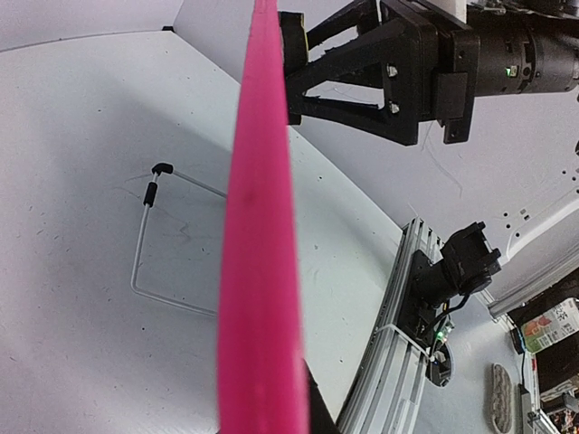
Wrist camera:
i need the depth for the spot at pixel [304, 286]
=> 14.4 inches
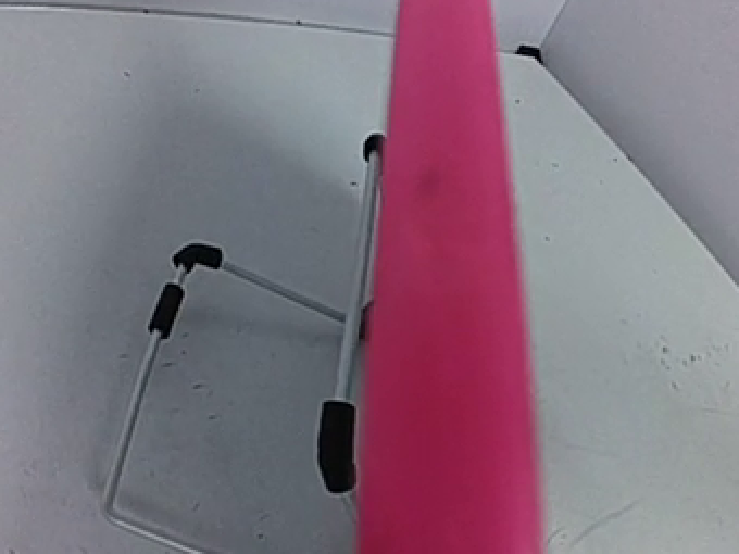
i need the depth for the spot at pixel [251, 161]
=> 19.0 inches
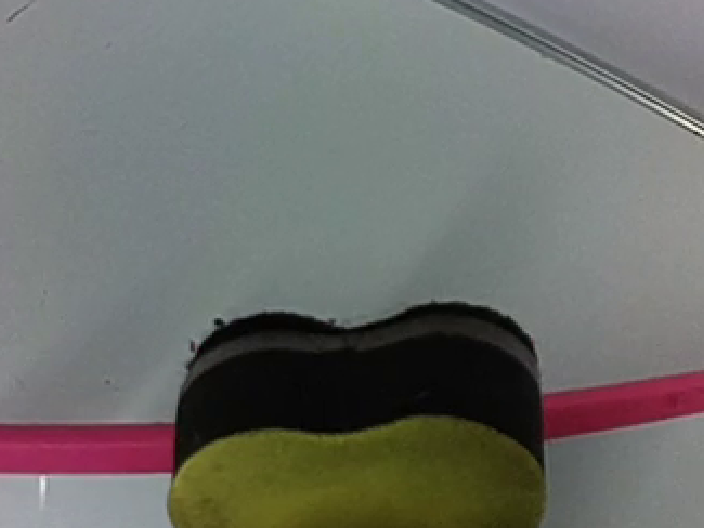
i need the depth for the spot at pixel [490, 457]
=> 2.7 inches
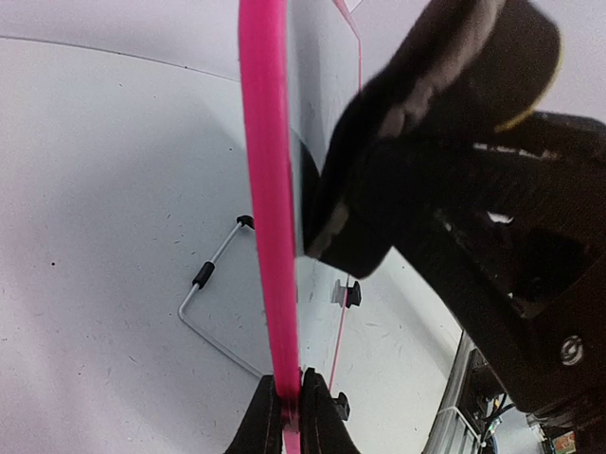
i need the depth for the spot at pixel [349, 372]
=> 12.5 inches
